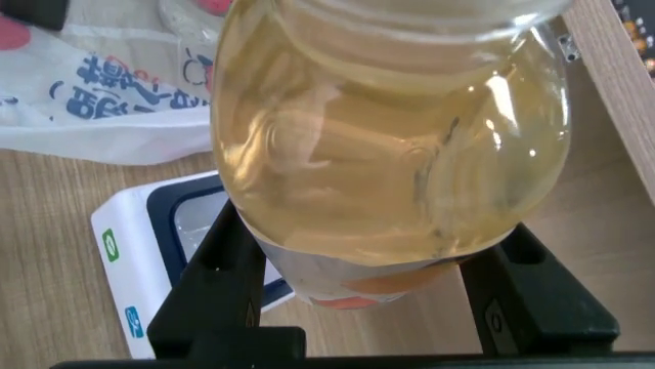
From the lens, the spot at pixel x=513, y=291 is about 72 millimetres away.
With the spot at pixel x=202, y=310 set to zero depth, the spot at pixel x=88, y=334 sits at 128 millimetres.
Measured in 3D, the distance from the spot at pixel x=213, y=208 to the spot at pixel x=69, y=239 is 91 millimetres.
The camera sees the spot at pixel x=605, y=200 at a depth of 290 millimetres.
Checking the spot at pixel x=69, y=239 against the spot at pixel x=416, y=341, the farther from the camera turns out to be the spot at pixel x=416, y=341.
